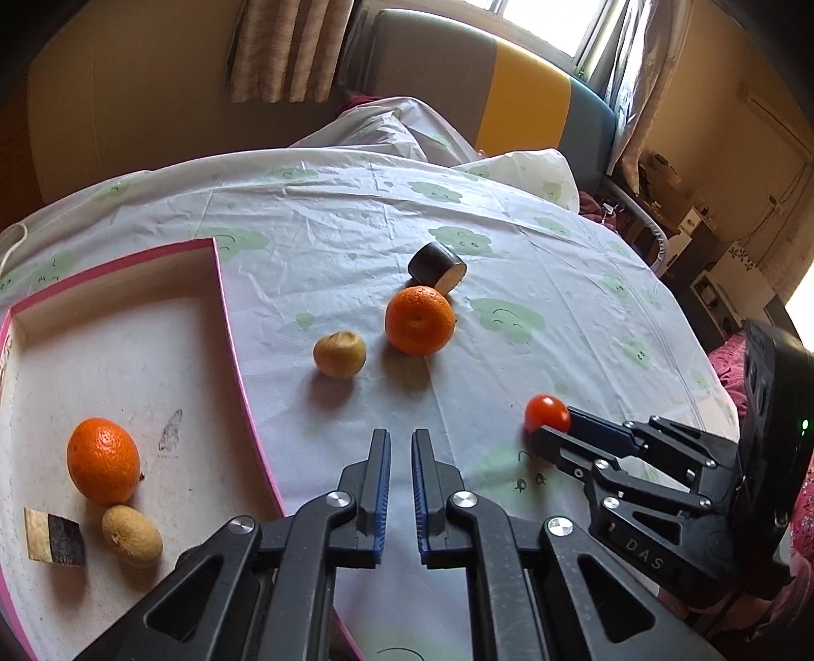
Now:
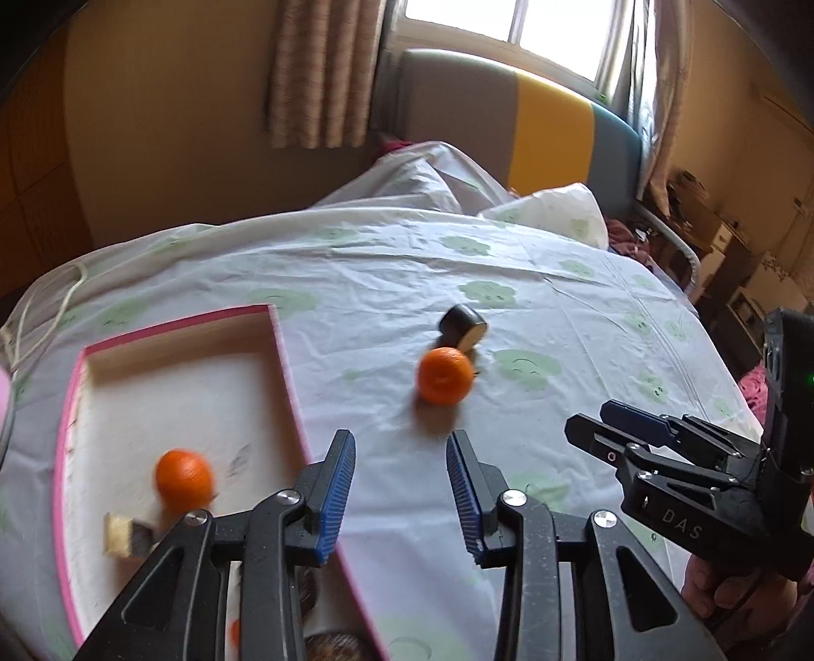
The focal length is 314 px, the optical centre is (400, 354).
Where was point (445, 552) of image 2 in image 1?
hidden
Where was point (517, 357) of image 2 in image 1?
[497, 307]
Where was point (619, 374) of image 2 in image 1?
[603, 334]
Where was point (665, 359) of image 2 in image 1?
[644, 324]
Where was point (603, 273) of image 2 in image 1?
[578, 234]
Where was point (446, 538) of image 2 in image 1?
hidden
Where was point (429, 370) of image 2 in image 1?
[401, 312]
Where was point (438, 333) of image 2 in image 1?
[408, 276]
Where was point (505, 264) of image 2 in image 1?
[479, 213]
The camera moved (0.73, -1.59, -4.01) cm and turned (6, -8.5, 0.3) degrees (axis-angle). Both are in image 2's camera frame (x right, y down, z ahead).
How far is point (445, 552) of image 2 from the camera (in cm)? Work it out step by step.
In image 1: hidden, so can't triangulate
Depth ≈ 15.7 cm
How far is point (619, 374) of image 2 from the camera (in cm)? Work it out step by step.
In image 1: (603, 334)
Lens distortion: too large to triangulate
Depth ≈ 27.6 cm
